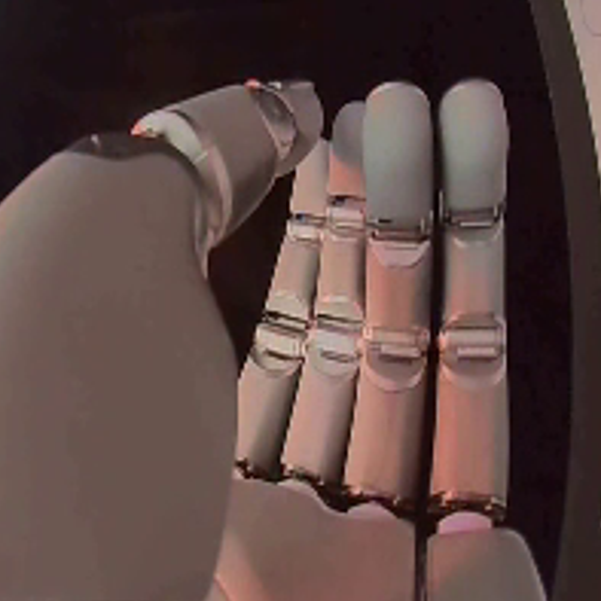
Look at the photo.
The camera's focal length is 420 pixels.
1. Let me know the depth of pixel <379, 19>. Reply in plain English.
From the lens, pixel <379, 19> is about 85 cm away.
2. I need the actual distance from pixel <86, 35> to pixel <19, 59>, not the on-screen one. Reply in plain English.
Pixel <86, 35> and pixel <19, 59> are 27 cm apart.
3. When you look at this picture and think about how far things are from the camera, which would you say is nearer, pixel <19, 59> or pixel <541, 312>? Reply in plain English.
Between pixel <19, 59> and pixel <541, 312>, the one closer to the camera is pixel <541, 312>.
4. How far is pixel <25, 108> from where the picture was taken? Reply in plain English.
From where the picture was taken, pixel <25, 108> is about 94 cm away.
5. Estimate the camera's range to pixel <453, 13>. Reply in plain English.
The image puts pixel <453, 13> at a depth of 83 cm.
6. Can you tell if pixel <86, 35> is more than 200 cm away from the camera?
No
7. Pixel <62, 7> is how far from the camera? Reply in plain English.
The estimated depth of pixel <62, 7> from the camera is 101 cm.
